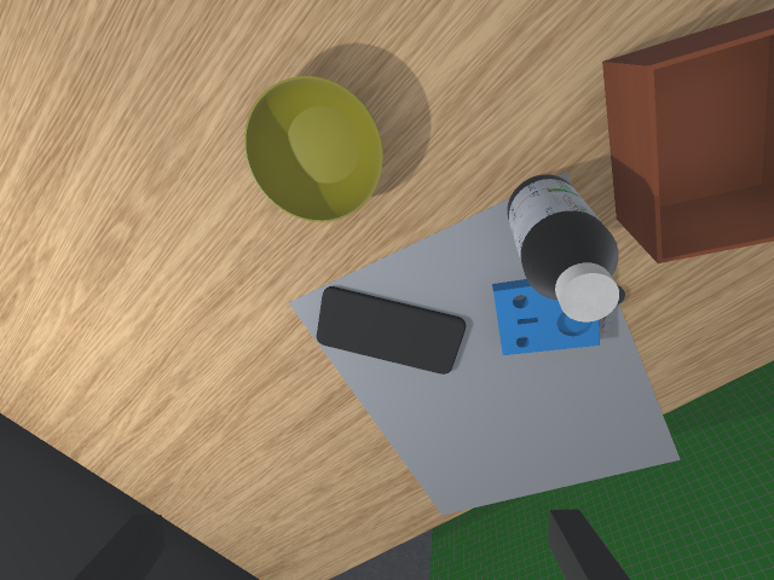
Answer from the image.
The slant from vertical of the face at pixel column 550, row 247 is 26°.
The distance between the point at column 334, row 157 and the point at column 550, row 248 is 199 mm.
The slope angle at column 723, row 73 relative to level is 0°.
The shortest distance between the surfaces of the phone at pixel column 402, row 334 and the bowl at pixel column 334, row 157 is 81 mm.
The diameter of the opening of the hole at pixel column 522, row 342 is 13 mm.
